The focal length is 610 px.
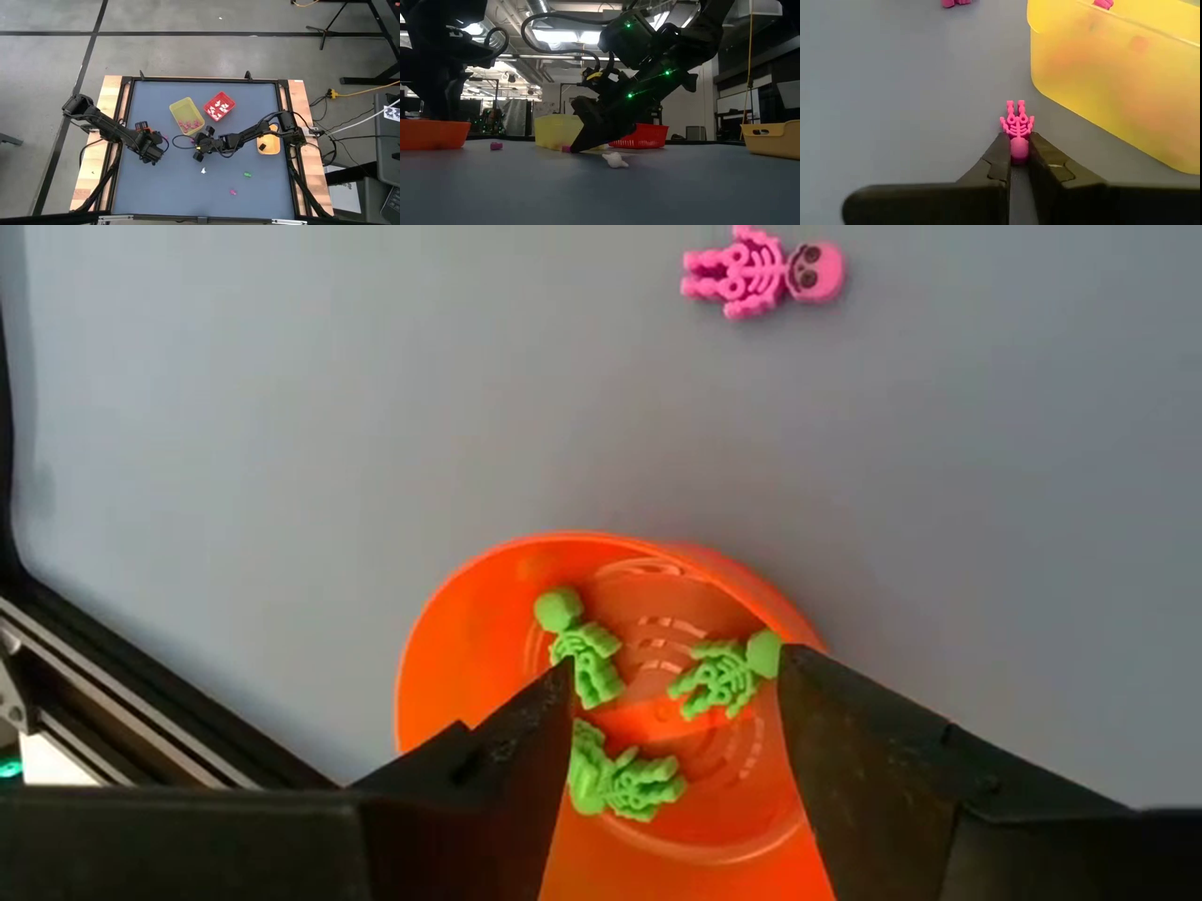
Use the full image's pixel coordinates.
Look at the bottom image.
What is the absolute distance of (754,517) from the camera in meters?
0.153

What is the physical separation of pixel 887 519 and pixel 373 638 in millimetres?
175

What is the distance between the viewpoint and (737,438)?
150 mm

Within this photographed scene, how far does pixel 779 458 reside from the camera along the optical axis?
14.7cm

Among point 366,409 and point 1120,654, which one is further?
point 366,409

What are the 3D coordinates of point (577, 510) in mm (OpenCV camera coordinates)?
(-8, -17, 174)

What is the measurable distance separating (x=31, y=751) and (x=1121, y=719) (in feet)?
1.647

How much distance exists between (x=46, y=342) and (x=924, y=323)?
0.349 meters

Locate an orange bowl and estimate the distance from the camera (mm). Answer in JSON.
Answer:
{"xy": [471, 632], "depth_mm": 163}

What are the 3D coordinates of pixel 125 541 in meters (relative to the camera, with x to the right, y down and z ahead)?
(-0.222, -0.013, 0.277)

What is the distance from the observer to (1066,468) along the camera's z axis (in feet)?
0.405

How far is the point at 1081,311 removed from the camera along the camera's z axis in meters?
0.117

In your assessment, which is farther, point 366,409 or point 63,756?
point 63,756

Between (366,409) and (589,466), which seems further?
(366,409)

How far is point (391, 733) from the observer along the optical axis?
9.02 inches

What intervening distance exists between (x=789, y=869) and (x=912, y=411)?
0.119m

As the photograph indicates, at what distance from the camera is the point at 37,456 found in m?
0.292

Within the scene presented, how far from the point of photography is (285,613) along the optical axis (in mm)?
239
